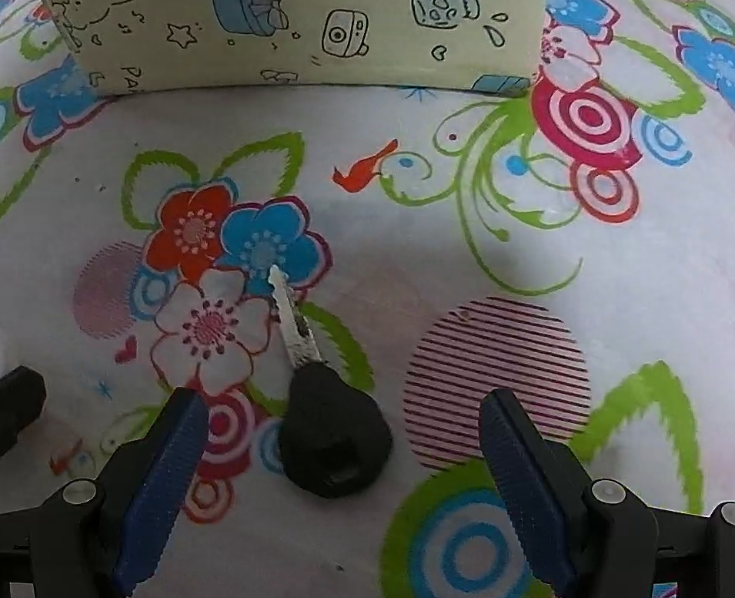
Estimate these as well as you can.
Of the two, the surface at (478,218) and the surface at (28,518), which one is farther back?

surface at (478,218)

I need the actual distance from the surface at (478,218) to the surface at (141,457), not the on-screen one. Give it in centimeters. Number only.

12.5

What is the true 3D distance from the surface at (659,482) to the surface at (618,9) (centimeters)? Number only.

24.7

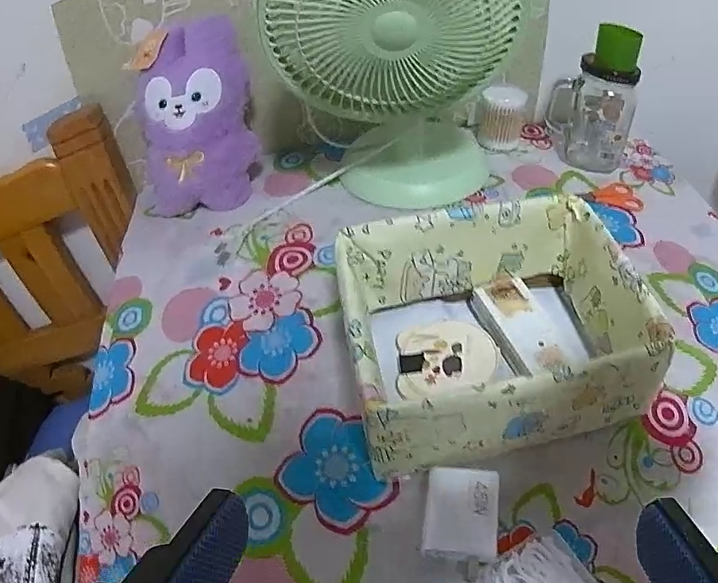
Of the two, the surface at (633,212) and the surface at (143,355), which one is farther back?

surface at (633,212)

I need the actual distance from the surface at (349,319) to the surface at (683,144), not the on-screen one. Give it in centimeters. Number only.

74.5

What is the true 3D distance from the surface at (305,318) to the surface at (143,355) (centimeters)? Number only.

15.5

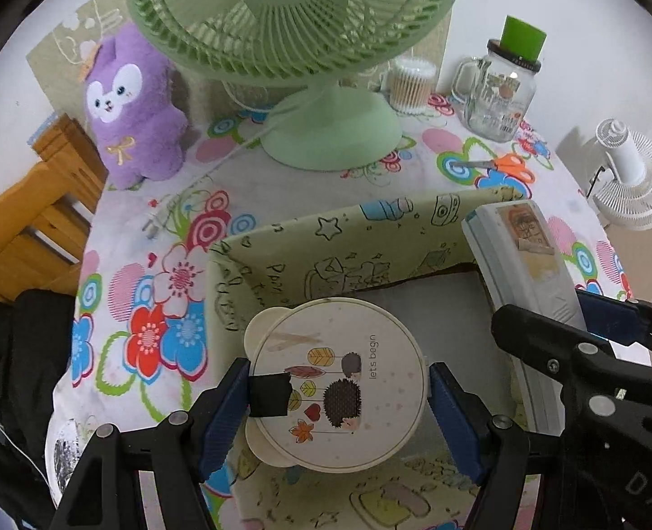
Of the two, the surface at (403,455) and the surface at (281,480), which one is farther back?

surface at (403,455)

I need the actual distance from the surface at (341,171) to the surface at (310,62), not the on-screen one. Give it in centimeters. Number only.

13.6

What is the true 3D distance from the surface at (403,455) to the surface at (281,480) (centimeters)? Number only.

8.8

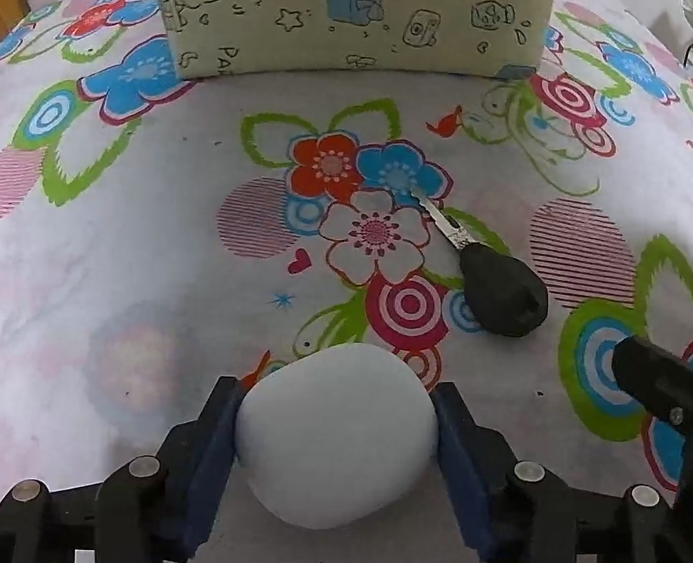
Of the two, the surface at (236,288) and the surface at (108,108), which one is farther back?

surface at (108,108)

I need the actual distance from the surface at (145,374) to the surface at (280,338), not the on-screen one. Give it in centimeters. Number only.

4.7

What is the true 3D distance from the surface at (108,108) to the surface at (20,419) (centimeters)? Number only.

16.7

